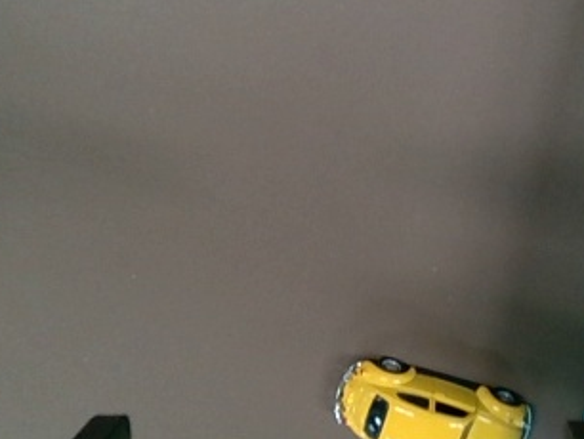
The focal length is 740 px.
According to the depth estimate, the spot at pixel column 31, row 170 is 43.2 centimeters from the camera.
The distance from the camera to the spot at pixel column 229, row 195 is 41.6 centimeters.
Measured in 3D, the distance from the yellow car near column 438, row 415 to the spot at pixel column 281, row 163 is 16.1 centimeters.
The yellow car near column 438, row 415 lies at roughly 40.2 centimeters from the camera.
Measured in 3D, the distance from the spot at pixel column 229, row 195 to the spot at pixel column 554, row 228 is 17.9 centimeters.
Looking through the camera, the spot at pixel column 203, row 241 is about 42.7 centimeters away.
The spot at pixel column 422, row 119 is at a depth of 38.3 centimeters.
